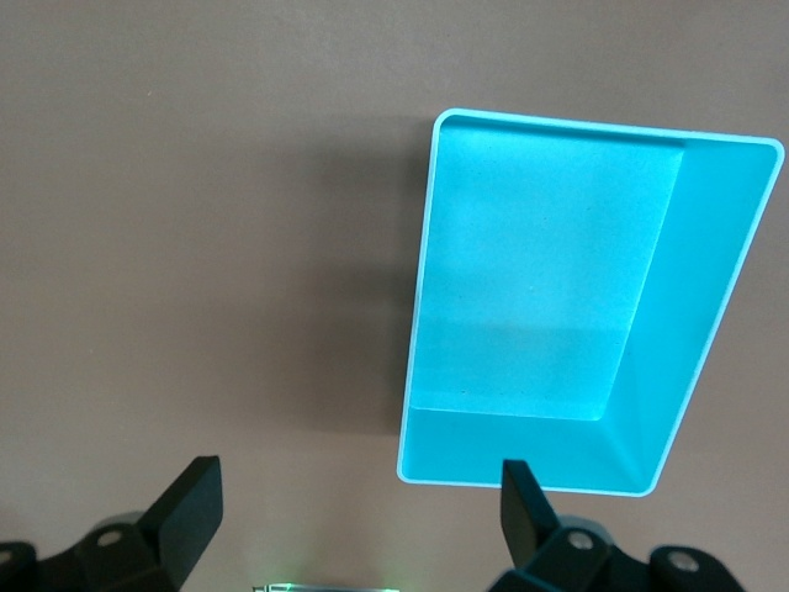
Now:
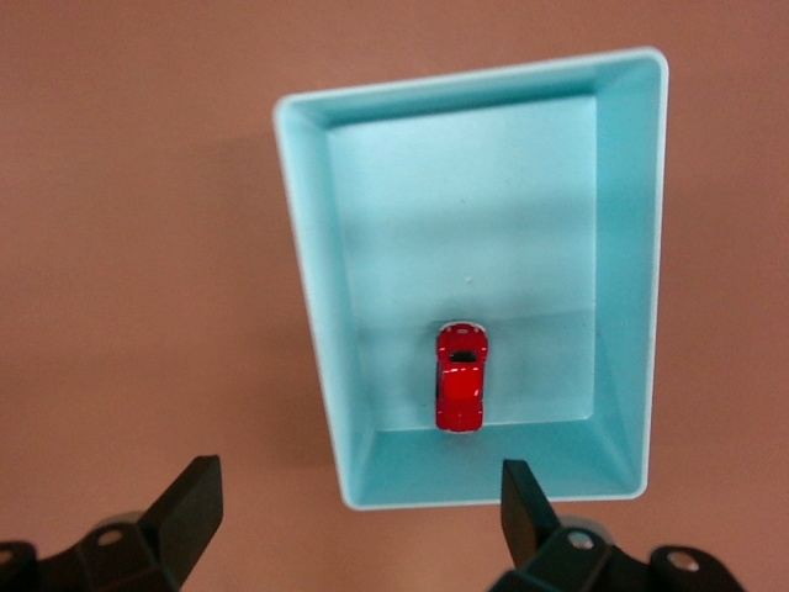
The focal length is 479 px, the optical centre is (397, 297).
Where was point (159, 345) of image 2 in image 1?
[215, 301]
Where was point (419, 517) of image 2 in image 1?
[429, 486]
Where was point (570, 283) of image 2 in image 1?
[615, 305]
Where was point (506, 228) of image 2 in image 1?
[575, 249]
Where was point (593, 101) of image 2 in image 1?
[681, 154]
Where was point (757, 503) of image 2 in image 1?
[706, 502]
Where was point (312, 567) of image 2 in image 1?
[318, 520]
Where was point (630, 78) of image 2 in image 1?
[737, 152]
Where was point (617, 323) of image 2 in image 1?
[655, 350]
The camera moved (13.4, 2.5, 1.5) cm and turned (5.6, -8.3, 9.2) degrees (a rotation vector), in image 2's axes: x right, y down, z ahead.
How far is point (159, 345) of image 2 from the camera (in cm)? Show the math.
In image 1: (215, 301)
Lens distortion: small
Corrected for the turn = (215, 301) rotated by (-5.6, 8.3, -9.2) degrees = (296, 369)
Parallax in x = 296 - 159 = 137 px
Pixels from centre = 296 - 397 = -101 px
Depth = (focal length * move right - pixels from centre * move ahead) / parallax = (479 * 13.4 - (-101) * 1.5) / 137 = (6418.6 - (-151.5)) / 137 = 6570.1 / 137 = 48.0 cm
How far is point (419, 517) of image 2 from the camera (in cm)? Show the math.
In image 1: (429, 486)
Lens distortion: small
Corrected for the turn = (429, 486) rotated by (-5.6, 8.3, -9.2) degrees = (539, 534)
Parallax in x = 539 - 419 = 120 px
Pixels from centre = 539 - 397 = 142 px
Depth = (focal length * move right - pixels from centre * move ahead) / parallax = (479 * 13.4 - 142 * 1.5) / 120 = (6418.6 - 213) / 120 = 6205.6 / 120 = 51.7 cm
